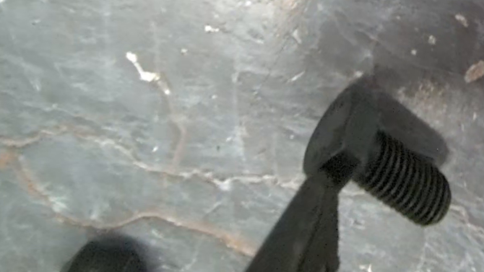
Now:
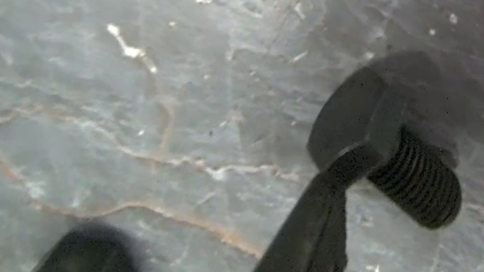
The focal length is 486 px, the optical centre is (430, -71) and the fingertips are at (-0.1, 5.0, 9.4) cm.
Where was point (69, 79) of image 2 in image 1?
[91, 102]
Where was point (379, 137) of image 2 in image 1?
[354, 144]
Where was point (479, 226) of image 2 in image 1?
[460, 225]
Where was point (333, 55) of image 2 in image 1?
[327, 75]
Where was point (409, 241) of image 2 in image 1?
[399, 241]
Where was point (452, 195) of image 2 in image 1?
[441, 197]
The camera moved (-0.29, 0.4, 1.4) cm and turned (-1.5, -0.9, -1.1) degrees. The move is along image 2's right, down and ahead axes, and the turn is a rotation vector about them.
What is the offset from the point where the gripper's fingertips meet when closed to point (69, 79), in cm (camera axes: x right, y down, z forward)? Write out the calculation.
Same point in image 1: (91, 102)
Lens distortion: small
Without the rotation = (91, 102) rotated by (1.5, 0.9, 1.1) degrees = (102, 80)
Shift in x = 102 - 69 = 33 px
Pixels from centre = 102 - 430 = -328 px
Depth = (focal length * move right - pixels from centre * move ahead) / shift = (486 * (-0.29) - (-328) * 1.4) / 33 = (-140.94 - (-459.2)) / 33 = 318.26 / 33 = 9.6 cm
Right of the camera ~ -7.2 cm
Down from the camera ~ 2.8 cm
Offset = (right, down, depth) - fingertips = (-7.2, 2.8, 9.6) - (-0.1, 5.0, 9.4) = (-7.1, -2.2, 0.2) cm
Between the fingers? no
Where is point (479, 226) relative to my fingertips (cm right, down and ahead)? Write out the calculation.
Same point in image 1: (460, 225)
Lens distortion: small
Without the rotation = (460, 225) rotated by (1.5, 0.9, 1.1) degrees = (462, 209)
Shift in x = 462 - 479 = -17 px
Pixels from centre = 462 - 430 = 32 px
Depth = (focal length * move right - pixels from centre * move ahead) / shift = (486 * (-0.29) - 32 * 1.4) / (-17) = (-140.94 - 44.8) / (-17) = -185.74 / (-17) = 10.9 cm
Right of the camera ~ 1.1 cm
Down from the camera ~ 6.3 cm
Offset = (right, down, depth) - fingertips = (1.1, 6.3, 10.9) - (-0.1, 5.0, 9.4) = (1.2, 1.3, 1.5) cm
Between the fingers? maybe
